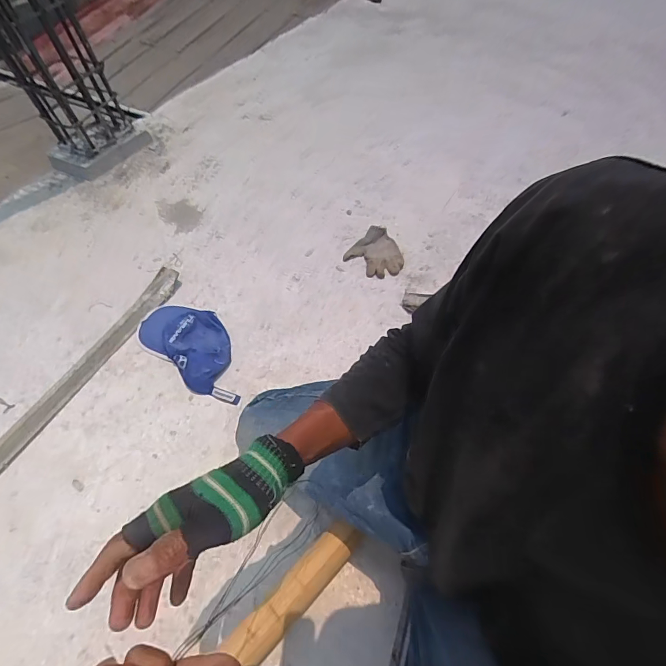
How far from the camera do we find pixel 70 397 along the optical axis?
876mm

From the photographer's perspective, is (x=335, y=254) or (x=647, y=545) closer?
(x=647, y=545)

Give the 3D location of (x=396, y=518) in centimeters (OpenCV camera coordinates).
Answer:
(8.3, 24.4, 52.0)

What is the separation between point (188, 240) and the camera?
1142mm

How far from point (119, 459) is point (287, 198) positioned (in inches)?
33.87

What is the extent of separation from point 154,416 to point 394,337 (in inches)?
24.45

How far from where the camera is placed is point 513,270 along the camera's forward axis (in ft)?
0.85

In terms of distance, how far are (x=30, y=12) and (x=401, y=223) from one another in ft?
3.79

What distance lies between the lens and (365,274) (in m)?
1.05

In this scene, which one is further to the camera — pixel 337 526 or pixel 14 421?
pixel 14 421

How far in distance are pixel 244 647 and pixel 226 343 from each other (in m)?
0.58

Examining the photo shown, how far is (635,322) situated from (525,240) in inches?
3.07

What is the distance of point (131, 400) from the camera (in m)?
0.87

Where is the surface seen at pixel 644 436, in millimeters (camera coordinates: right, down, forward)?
(152, 50, 192)

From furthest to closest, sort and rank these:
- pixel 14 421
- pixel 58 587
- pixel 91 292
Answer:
pixel 91 292 → pixel 14 421 → pixel 58 587

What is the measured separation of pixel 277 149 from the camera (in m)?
1.46

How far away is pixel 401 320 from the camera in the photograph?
969 millimetres

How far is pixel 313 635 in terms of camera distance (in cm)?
63.3

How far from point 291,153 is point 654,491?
1.49 m

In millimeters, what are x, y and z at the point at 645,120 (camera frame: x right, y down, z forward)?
(1170, -796, 1479)

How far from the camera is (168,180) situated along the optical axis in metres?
1.32

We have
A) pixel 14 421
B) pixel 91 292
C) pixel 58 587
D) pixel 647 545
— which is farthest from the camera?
pixel 91 292

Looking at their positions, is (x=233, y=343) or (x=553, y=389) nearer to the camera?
(x=553, y=389)
